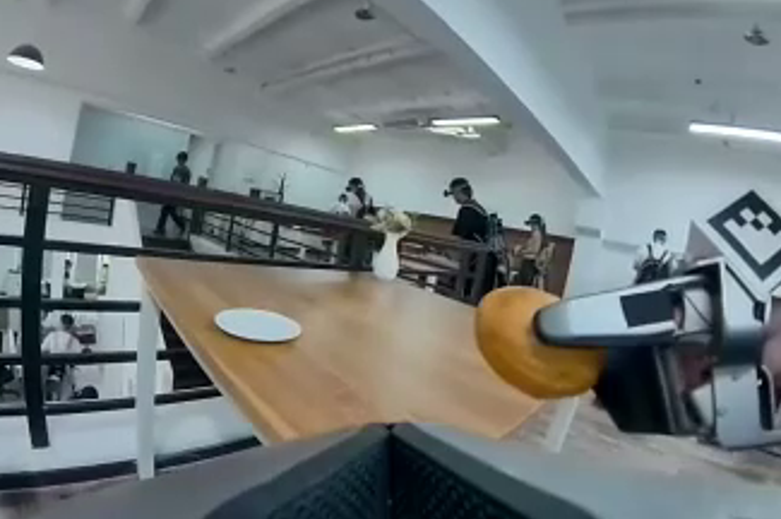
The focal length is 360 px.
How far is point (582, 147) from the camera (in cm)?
389.6
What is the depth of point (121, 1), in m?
4.26
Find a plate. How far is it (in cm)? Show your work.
Position in the image: (258, 325)
Endpoints: (214, 319), (299, 333)
Size in pixels = sqrt((299 - 214)^2 + (333 - 319)^2) = 86 px
Physical size: about 15.4 cm
Distance = focal length * physical size / size in pixels = 360 * 15.4 / 86 = 64.5 cm
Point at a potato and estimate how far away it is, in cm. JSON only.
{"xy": [529, 339], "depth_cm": 21.4}
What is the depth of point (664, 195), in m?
4.25
